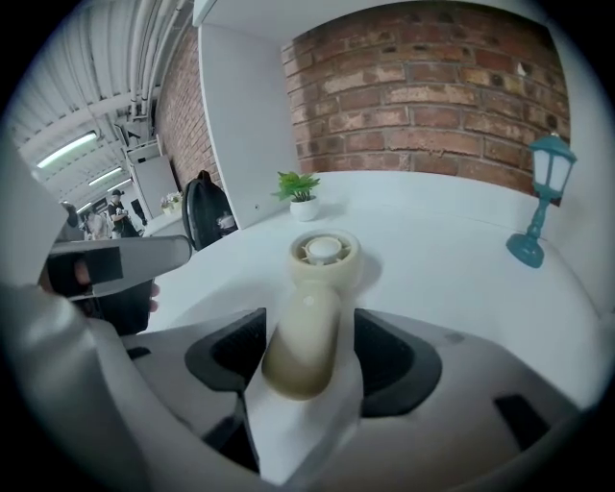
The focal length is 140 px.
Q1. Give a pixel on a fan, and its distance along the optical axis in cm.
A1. <325, 253>, 12.8 cm

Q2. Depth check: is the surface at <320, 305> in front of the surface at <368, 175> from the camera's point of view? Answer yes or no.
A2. Yes.

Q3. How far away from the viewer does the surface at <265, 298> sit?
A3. Around 15.0 cm.

